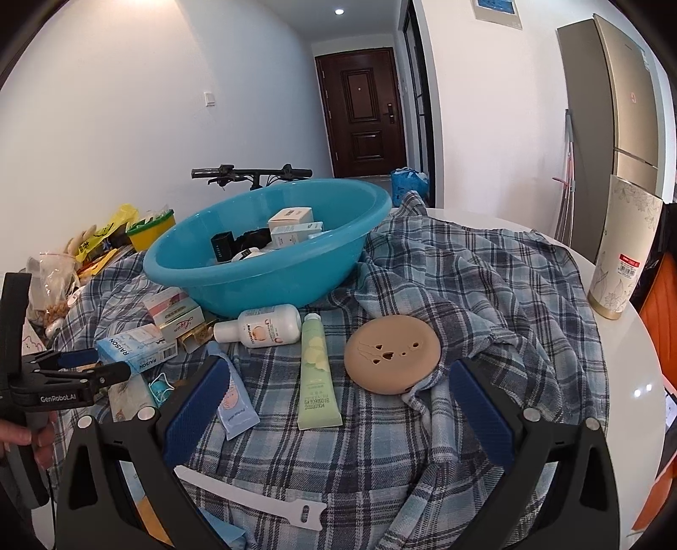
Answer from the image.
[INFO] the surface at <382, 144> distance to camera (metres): 3.64
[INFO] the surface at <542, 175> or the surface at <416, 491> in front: surface at <416, 491>
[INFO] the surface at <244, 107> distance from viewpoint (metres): 1.44
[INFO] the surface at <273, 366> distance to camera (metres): 0.23
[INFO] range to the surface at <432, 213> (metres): 0.50
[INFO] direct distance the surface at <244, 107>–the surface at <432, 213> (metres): 1.67
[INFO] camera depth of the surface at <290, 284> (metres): 0.25
